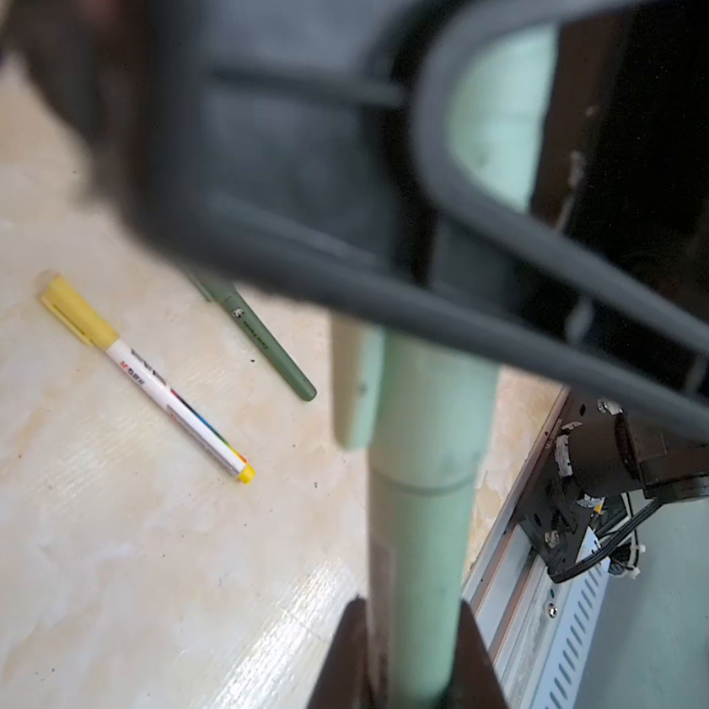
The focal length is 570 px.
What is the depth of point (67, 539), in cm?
25.6
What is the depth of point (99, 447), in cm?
27.8
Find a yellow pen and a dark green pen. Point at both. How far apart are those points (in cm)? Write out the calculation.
Yellow pen: pixel (58, 298), depth ≈ 28.3 cm
Dark green pen: pixel (244, 316), depth ≈ 35.2 cm
Difference in the image plane ≈ 7.4 cm
Depth difference = 35.2 - 28.3 = 6.9 cm
Total distance = sqrt(difference in the image plane^2 + depth difference^2) = sqrt(7.4^2 + 6.9^2) = 10.1 cm
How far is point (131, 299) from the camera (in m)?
0.317
